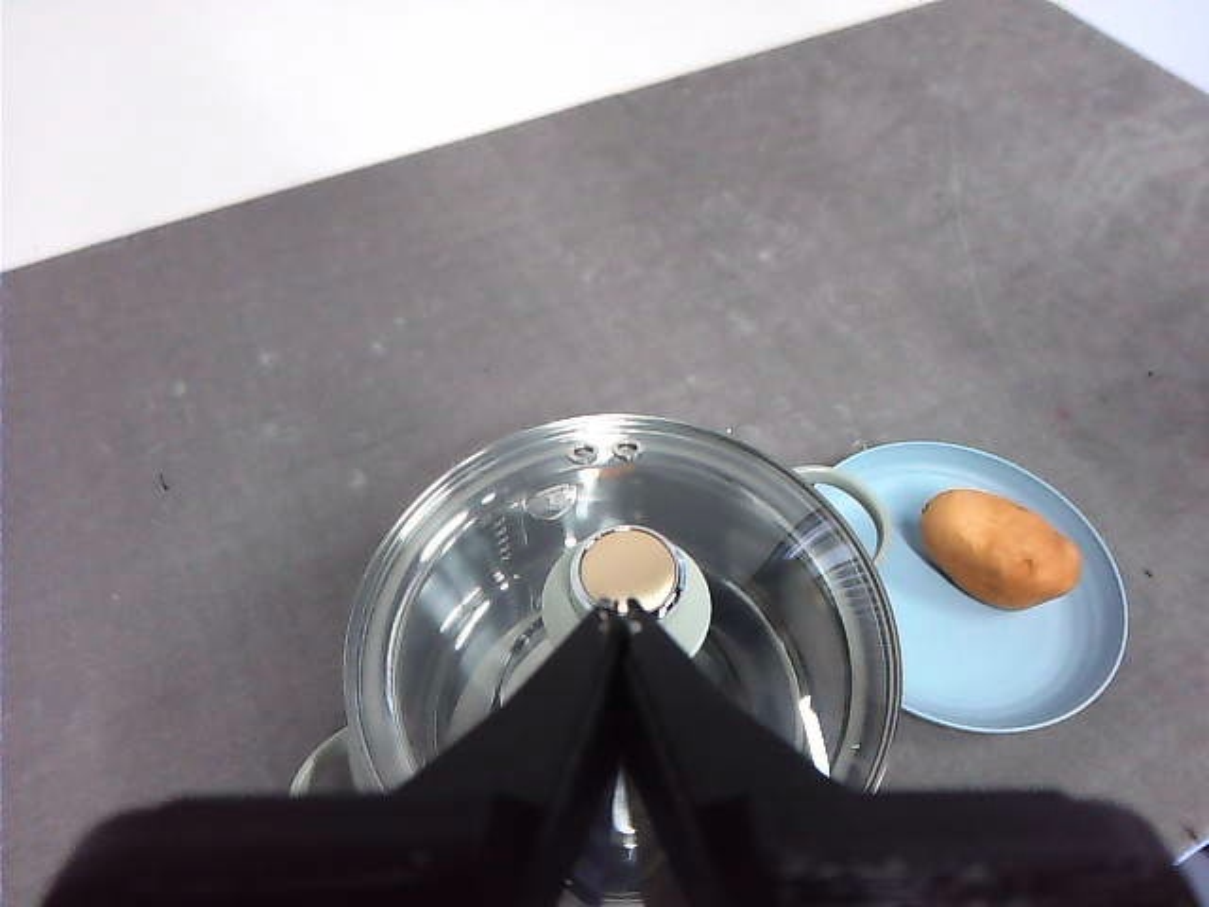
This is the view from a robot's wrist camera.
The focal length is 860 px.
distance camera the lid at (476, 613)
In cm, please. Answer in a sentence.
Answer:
The depth of the lid at (476, 613) is 43.5 cm.
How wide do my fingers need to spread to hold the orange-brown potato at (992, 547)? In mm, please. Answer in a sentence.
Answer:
For the orange-brown potato at (992, 547), the width is 61 mm.
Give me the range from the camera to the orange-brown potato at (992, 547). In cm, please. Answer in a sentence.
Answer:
From where the picture was taken, the orange-brown potato at (992, 547) is about 50.7 cm away.
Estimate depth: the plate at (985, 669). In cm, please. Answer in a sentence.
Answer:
The plate at (985, 669) appears at a camera distance of 51.5 cm.
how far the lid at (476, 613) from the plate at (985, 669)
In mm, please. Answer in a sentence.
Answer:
Measured point to point, the lid at (476, 613) and the plate at (985, 669) are 305 mm apart.
